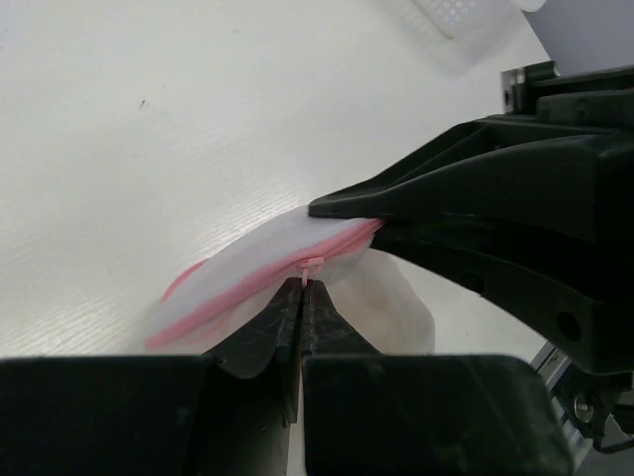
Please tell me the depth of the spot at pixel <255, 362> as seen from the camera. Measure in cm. Close to 7.1 cm.
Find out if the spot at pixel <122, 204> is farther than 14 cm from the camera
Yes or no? yes
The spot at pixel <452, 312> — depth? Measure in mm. Around 395 mm.
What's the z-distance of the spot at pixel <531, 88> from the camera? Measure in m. 0.139 m from the camera.
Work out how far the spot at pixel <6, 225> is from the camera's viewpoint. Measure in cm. Looks like 25.6 cm.
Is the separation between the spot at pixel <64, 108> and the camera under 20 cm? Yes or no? no
